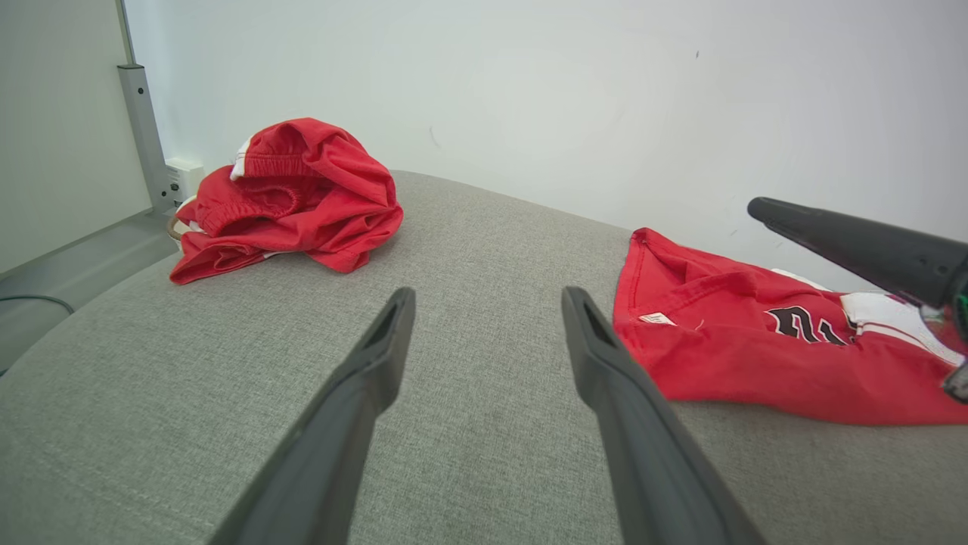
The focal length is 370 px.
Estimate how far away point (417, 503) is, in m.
0.177
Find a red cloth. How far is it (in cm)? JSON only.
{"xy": [304, 197], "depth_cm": 30.3}
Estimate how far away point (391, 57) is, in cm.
63.7
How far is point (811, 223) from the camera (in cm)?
15.6
